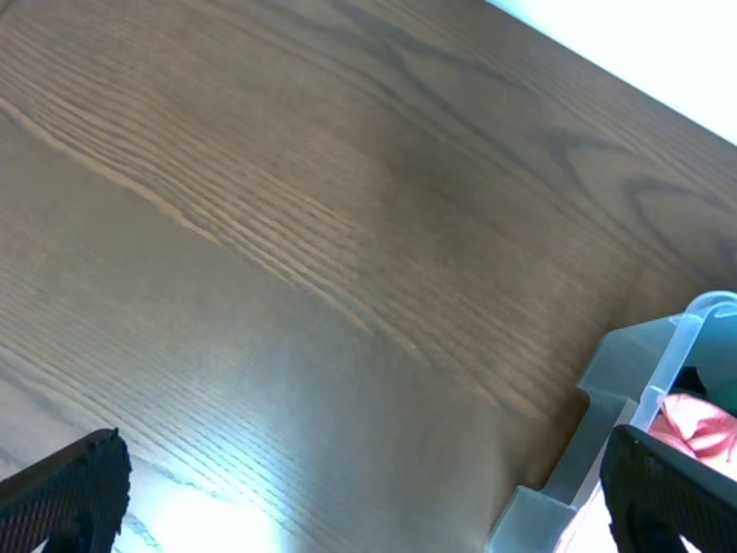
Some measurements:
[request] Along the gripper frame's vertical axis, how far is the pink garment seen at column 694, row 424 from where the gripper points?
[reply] 6.6 inches down
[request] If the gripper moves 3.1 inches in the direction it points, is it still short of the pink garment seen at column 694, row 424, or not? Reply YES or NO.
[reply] YES
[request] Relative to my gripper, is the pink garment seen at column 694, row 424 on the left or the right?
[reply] right
